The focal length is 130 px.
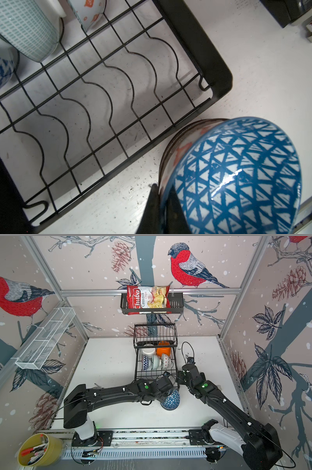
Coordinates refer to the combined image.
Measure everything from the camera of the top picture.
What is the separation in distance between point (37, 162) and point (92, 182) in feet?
0.27

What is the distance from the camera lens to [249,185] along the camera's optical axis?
0.12 m

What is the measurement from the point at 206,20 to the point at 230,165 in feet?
0.66

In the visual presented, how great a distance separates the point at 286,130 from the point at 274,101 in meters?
0.04

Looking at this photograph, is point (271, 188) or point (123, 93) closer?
point (271, 188)

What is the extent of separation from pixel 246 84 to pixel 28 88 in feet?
1.06

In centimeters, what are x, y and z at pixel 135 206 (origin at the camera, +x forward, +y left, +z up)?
(19.3, 2.8, -12.0)

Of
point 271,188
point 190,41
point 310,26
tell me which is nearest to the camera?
point 271,188

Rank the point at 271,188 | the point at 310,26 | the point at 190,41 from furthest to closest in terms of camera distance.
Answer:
the point at 310,26, the point at 190,41, the point at 271,188

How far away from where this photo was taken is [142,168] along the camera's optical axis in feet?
0.64

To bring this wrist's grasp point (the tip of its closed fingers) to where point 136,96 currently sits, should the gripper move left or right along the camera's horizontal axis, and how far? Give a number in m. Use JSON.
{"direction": "left", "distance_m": 0.031}

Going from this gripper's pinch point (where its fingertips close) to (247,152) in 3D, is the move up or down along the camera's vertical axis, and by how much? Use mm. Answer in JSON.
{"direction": "up", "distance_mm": 18}

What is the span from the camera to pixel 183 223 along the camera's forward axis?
62mm

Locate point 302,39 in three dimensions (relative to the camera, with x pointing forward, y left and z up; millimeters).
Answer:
(196, -234, 115)

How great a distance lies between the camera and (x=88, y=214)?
195 mm

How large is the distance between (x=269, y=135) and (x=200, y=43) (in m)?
0.11

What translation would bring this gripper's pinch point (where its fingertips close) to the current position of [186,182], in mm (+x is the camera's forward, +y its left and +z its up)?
(31, -26, -9)

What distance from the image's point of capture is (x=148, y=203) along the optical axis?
0.250 ft

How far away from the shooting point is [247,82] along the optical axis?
19.6 centimetres

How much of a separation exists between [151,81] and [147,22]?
0.08 metres

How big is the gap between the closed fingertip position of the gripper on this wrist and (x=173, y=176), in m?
0.03

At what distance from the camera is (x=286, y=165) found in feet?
0.34

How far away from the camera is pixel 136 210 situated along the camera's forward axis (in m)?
0.19

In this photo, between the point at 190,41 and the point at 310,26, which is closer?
the point at 190,41

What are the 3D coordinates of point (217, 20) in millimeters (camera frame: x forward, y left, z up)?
(202, -99, 144)

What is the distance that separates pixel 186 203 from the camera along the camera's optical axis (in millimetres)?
123
